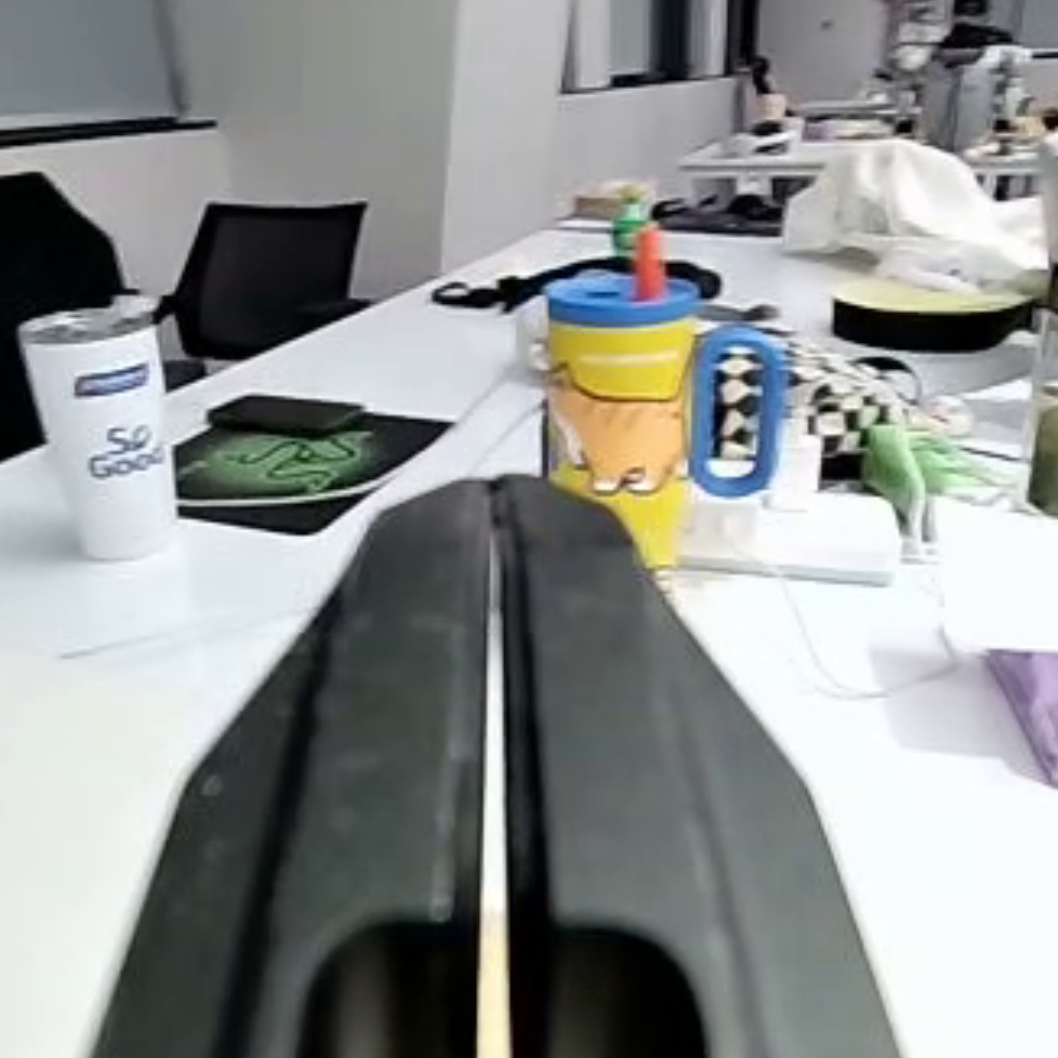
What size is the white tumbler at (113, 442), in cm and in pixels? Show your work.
Real size ≈ 17.8 cm
Endpoints: (85, 313), (139, 557)
Size in the image = √((139 - 85)² + (557 - 313)²) = 250 px
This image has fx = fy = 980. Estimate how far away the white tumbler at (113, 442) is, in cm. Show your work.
Depth = focal length × real size / size in the image = 980 × 17.8 / 250 = 69.8 cm
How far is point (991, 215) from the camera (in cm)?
143.0
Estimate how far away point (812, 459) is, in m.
0.69
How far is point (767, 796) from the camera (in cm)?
6.2
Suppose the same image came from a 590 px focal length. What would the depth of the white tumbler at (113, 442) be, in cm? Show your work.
Depth = focal length × real size / size in the image = 590 × 17.8 / 250 = 42.0 cm
